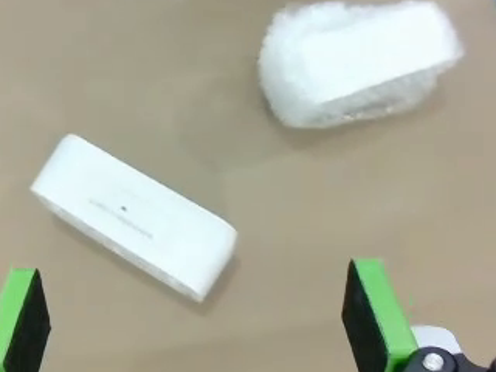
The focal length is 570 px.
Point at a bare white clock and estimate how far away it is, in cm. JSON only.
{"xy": [134, 216], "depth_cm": 34.6}
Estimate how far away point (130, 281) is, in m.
0.398
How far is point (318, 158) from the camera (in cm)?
44.0
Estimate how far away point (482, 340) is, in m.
0.367
